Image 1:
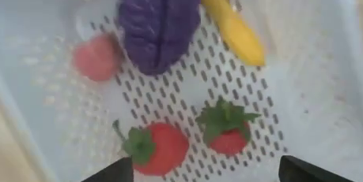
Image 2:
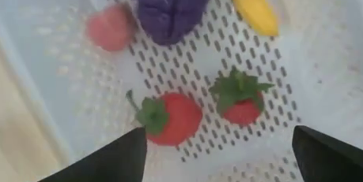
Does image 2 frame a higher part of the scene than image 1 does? No
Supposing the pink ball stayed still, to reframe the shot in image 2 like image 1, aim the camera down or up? Up
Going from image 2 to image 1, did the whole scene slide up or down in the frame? Down
